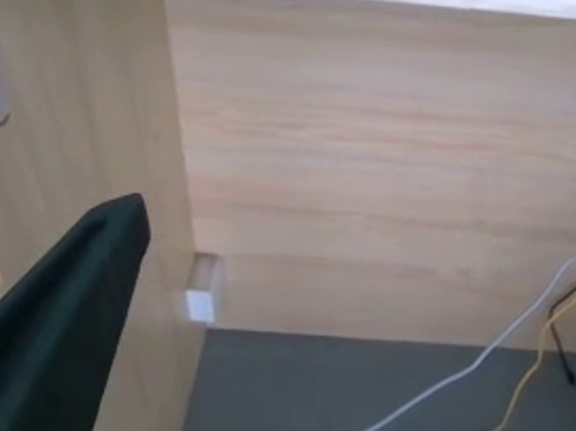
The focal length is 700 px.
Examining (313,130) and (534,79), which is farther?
(313,130)

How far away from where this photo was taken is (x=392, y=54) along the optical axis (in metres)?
0.929

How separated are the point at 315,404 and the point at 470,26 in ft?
2.272

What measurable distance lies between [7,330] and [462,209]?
3.424 feet

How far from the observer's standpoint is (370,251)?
3.880 feet

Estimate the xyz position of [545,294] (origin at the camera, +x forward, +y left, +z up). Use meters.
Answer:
(1.209, -0.443, -0.137)

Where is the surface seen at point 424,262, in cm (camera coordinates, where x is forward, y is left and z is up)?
(118.7, -22.6, -7.9)

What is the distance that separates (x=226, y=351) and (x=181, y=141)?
0.442 metres

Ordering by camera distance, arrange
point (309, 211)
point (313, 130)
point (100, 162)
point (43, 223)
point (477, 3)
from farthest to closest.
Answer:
1. point (309, 211)
2. point (313, 130)
3. point (100, 162)
4. point (43, 223)
5. point (477, 3)

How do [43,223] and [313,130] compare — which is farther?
[313,130]

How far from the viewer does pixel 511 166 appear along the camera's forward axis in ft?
3.390

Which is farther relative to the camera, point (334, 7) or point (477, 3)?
point (334, 7)

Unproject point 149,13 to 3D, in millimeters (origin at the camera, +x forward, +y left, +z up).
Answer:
(865, 157, 231)

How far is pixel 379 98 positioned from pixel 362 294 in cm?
40.5

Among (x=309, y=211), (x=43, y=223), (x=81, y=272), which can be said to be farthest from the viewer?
(x=309, y=211)

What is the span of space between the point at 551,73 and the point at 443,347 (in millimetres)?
591

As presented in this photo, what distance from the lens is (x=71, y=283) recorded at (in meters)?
0.111

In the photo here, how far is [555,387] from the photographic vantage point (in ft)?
4.129

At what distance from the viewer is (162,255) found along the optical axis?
1.009 meters

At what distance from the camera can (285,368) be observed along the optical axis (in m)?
1.297

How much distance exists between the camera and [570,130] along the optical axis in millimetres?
976

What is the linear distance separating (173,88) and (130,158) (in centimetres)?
18.8

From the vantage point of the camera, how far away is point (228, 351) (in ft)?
4.329
